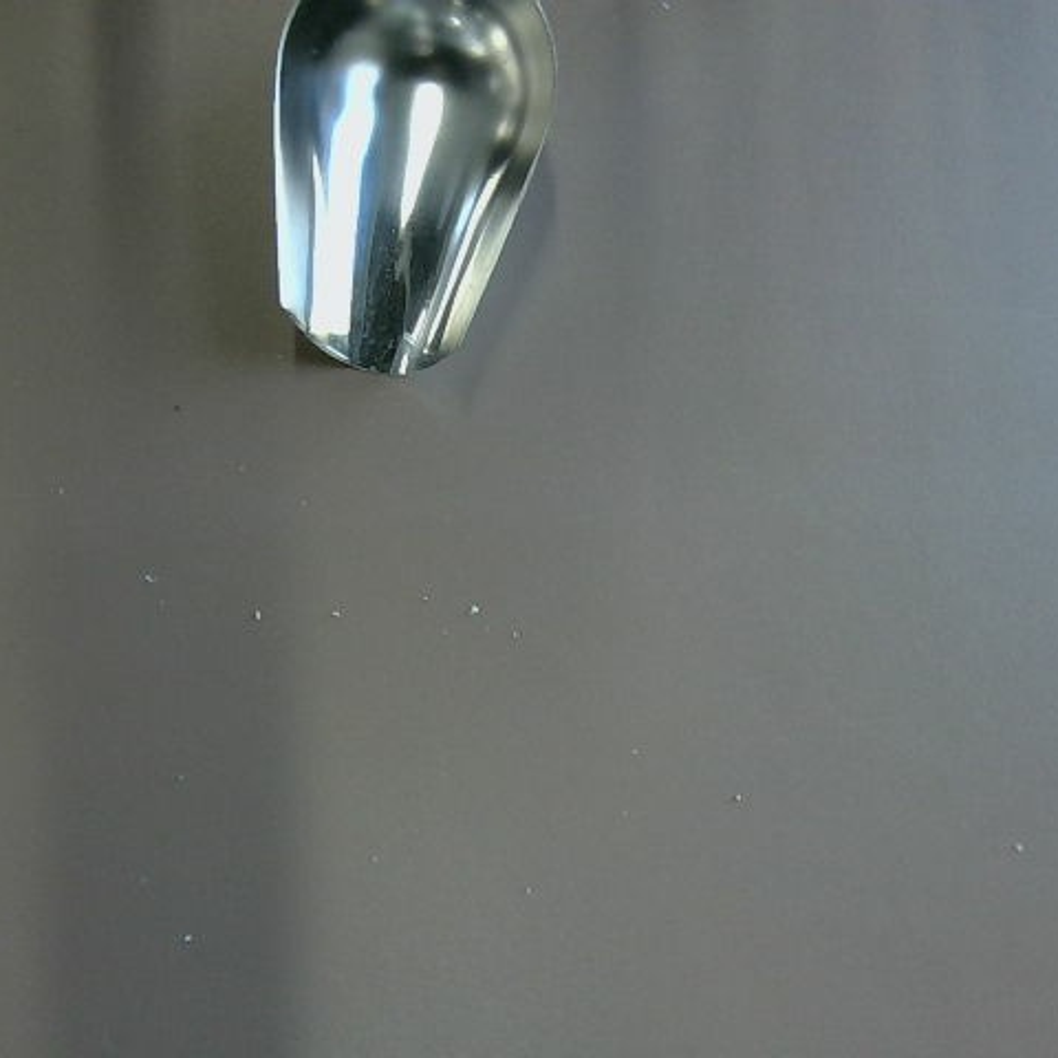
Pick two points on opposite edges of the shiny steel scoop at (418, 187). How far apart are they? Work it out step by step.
Actual size ≈ 8.7 cm
Edge pixels: (276, 187), (525, 187)
Size in the image = 525 − 276 = 249 px
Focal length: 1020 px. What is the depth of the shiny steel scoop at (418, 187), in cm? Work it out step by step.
Distance = focal length × actual size ÷ size in the image = 1020 × 8.7 ÷ 249 = 35.6 cm
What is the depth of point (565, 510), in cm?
38.3
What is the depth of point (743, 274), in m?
0.39
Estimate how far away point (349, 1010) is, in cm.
37.1
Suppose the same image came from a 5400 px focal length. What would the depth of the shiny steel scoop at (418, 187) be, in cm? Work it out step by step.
Distance = focal length × actual size ÷ size in the image = 5400 × 8.7 ÷ 249 = 188.7 cm
